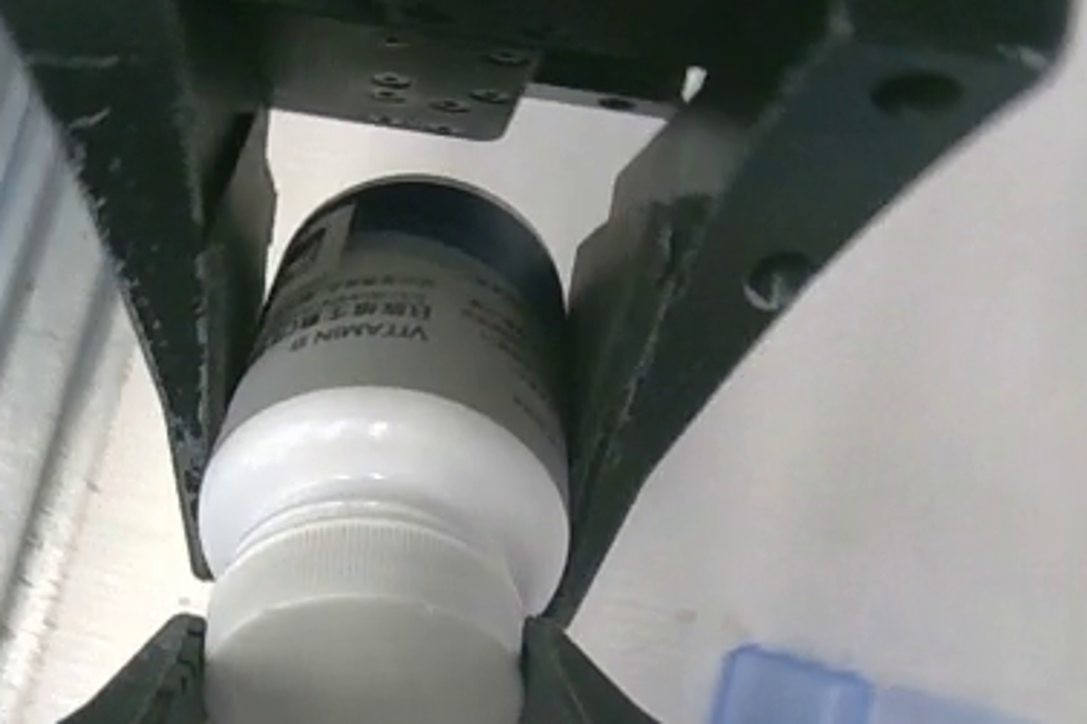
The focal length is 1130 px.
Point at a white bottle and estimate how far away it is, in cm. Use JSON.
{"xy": [384, 491], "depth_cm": 13.6}
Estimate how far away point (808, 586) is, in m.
0.329
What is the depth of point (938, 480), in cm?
32.9
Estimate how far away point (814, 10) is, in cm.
10.0
